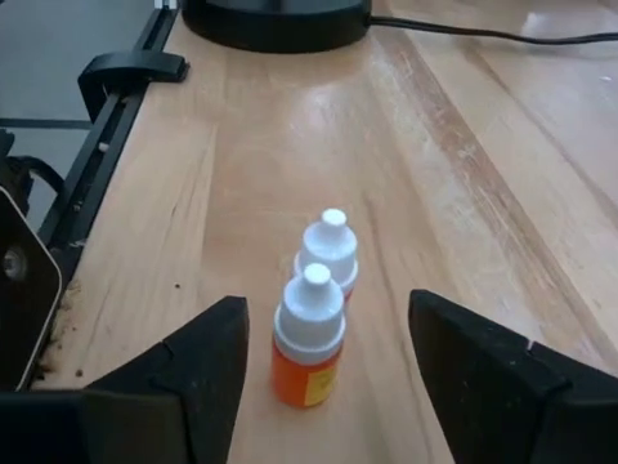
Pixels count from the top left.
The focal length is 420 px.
* **camera-nearest of point (x=580, y=70) and point (x=224, y=293):** point (x=224, y=293)
* **depth of point (x=434, y=365):** 3.7 inches
* **point (x=79, y=378) depth value:** 4.6 inches
* **point (x=182, y=249) depth estimate:** 6.2 inches
* **point (x=344, y=358) distance from viewpoint:** 5.2 inches
* **point (x=35, y=309) z distance from camera:** 4.4 inches
